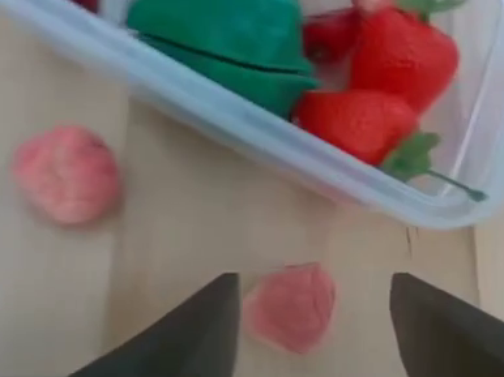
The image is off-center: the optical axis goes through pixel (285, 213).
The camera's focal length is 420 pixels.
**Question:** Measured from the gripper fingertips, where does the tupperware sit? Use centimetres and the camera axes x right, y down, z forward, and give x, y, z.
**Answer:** [9.7, -10.9, 9.3]

